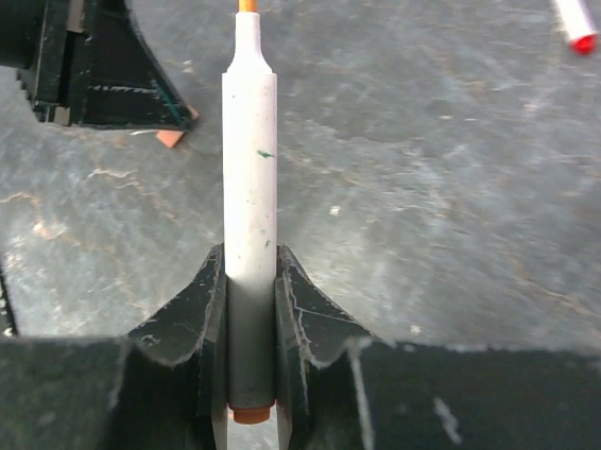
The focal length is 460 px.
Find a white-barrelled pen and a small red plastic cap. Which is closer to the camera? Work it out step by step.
White-barrelled pen: at (250, 79), depth ≈ 10.4 cm
Small red plastic cap: at (584, 45), depth ≈ 21.3 cm
Comparison: 10.4 < 21.3
Answer: white-barrelled pen
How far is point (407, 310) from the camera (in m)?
0.214
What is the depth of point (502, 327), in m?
0.195
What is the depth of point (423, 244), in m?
0.221
